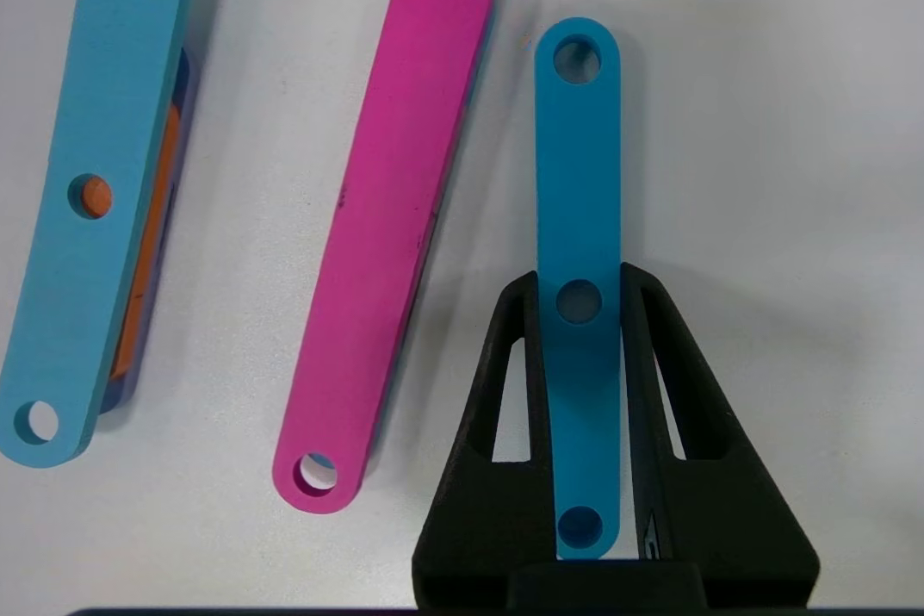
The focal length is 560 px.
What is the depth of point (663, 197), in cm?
12.6
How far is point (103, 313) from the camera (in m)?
0.118
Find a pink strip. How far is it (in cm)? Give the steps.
Pixel: (385, 245)
Edge pixels: (329, 235), (425, 260)
Size in the image = sqrt((425 - 329)^2 + (260 - 235)^2) = 99 px
Real size: about 2.0 cm
Depth = focal length * real size / size in the image = 560 * 2.0 / 99 = 11.3 cm
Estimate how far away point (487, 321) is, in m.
0.129
